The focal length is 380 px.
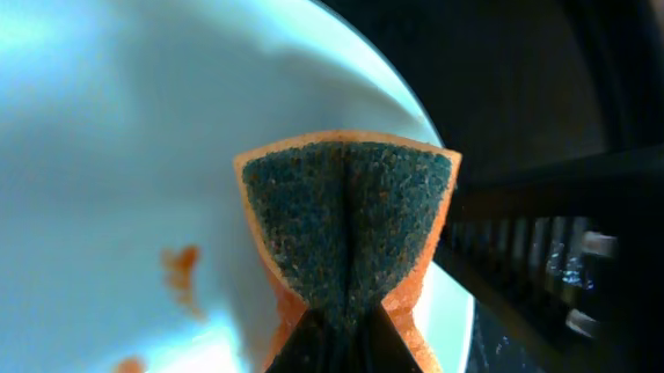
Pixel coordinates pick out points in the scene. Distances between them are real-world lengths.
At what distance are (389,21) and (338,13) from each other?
0.068 feet

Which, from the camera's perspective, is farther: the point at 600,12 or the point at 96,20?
the point at 600,12

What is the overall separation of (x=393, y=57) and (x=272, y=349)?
10.7 cm

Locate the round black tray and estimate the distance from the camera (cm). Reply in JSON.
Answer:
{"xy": [493, 79], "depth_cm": 15.8}

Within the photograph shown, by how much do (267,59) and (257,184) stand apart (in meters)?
0.043

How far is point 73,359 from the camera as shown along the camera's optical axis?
0.093 meters

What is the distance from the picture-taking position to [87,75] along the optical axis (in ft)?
0.320

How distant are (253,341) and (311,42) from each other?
0.297 ft

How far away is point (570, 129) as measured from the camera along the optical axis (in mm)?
179

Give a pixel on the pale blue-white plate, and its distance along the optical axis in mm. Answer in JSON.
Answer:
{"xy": [97, 125], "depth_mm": 99}

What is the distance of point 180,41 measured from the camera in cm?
10.5

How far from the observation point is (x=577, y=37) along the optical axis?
180mm

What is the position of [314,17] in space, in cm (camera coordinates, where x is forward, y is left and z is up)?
(10.9, 0.5, 4.9)

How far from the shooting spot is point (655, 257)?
72 millimetres

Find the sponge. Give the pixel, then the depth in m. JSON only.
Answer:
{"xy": [347, 225], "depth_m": 0.089}

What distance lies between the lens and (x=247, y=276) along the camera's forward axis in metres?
0.113

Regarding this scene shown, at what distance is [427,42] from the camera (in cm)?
14.3

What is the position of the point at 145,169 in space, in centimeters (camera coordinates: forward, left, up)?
(10.4, 5.1, 0.5)
